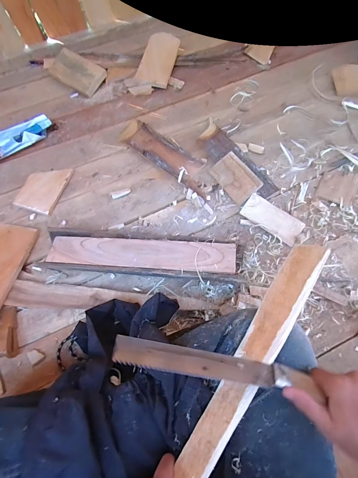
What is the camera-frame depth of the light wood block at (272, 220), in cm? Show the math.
Edge pixels: (245, 202), (298, 236)
Actual size across the view ≈ 14.2 cm
Apparent size = √((298 - 245)² + (236 - 202)²) = 63 px
Focal length ≈ 270 px
Distance = focal length · actual size / apparent size = 270 · 14.2 / 63 = 60.9 cm
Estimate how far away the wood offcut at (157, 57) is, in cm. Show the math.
Edge pixels: (167, 33), (149, 85)
Actual size across the view ≈ 16.7 cm
Apparent size = √((167 - 149)² + (85 - 33)²) = 55 px
Distance = focal length · actual size / apparent size = 270 · 16.7 / 55 = 82.0 cm
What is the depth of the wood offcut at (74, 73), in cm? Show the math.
Edge pixels: (53, 58), (100, 85)
Actual size across the view ≈ 16.1 cm
Apparent size = √((100 - 53)² + (85 - 58)²) = 54 px
Distance = focal length · actual size / apparent size = 270 · 16.1 / 54 = 80.5 cm
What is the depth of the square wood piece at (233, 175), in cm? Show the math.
Edge pixels: (219, 160), (251, 195)
Actual size across the view ≈ 11.6 cm
Apparent size = √((251 - 219)² + (195 - 160)²) = 47 px
Distance = focal length · actual size / apparent size = 270 · 11.6 / 47 = 66.6 cm
